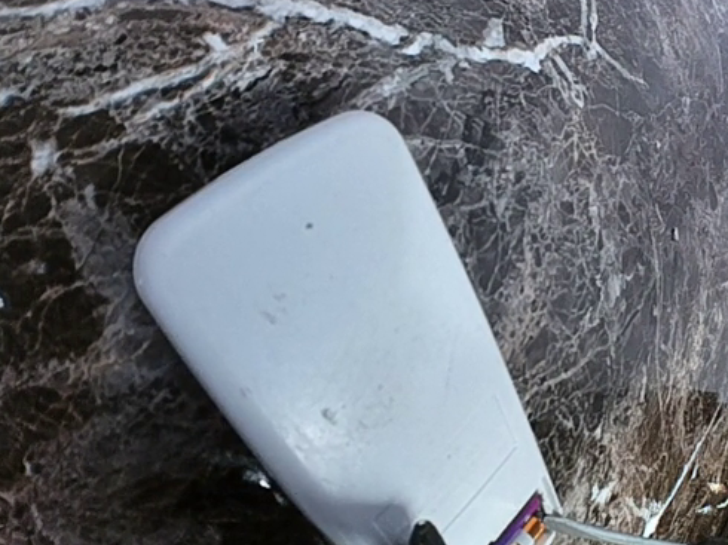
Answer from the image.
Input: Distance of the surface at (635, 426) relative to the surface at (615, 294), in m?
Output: approx. 0.060 meters
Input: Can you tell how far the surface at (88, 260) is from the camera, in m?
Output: approx. 0.078 meters
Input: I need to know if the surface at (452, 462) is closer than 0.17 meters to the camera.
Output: yes
